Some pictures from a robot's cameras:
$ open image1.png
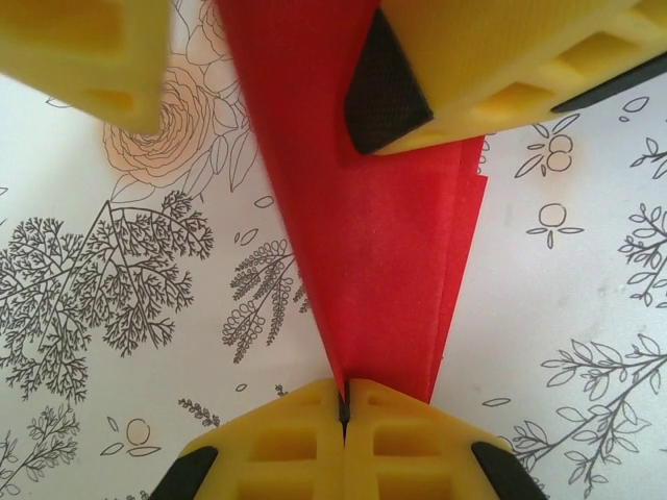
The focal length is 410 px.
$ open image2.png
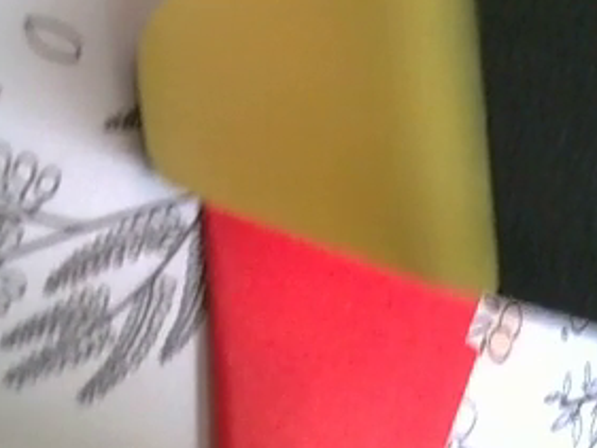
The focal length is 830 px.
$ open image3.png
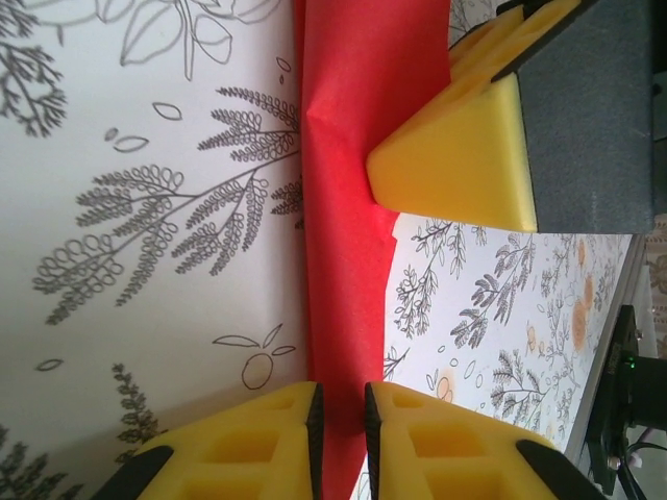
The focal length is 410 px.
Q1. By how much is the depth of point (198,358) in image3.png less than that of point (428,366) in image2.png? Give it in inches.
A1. 1.0 in

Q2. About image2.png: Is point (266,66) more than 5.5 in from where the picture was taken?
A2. nope

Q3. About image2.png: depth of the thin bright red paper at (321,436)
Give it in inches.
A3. 3.8 in

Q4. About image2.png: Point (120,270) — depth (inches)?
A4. 3.2 in

